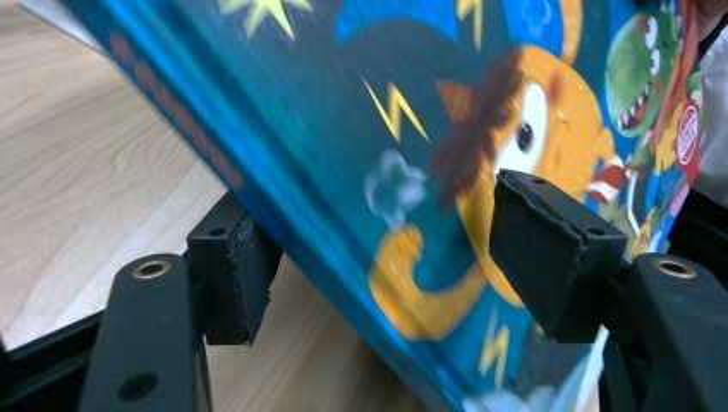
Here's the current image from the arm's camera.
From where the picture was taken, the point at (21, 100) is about 21.0 cm away.
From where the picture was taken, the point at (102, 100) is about 22.9 cm away.
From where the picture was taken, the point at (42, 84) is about 22.3 cm away.
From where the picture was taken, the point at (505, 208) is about 8.3 cm away.
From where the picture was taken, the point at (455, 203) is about 9.2 cm away.
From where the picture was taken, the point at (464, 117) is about 8.9 cm away.
